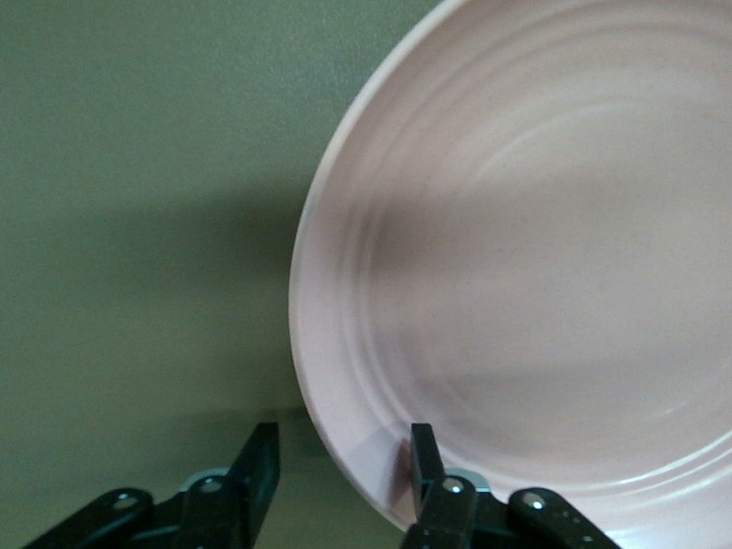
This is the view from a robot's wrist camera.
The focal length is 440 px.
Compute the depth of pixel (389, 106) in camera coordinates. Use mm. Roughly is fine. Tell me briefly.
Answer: The distance between the lens and pixel (389, 106) is 126 mm.
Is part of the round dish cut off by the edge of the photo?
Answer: Yes, part of it is out of the frame.
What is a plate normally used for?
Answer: It is normally used for serving or holding food.
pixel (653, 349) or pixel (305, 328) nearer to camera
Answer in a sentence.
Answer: In the comparison between pixel (653, 349) and pixel (305, 328), the closer to the camera is pixel (305, 328).
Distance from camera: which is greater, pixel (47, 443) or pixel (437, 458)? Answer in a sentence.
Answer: Looking at pixel (47, 443) and pixel (437, 458), the one further back is pixel (47, 443).
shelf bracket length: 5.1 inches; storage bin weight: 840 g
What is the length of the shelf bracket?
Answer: 5.1 inches
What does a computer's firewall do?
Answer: Filters network traffic
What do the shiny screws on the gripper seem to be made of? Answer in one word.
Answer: Metal
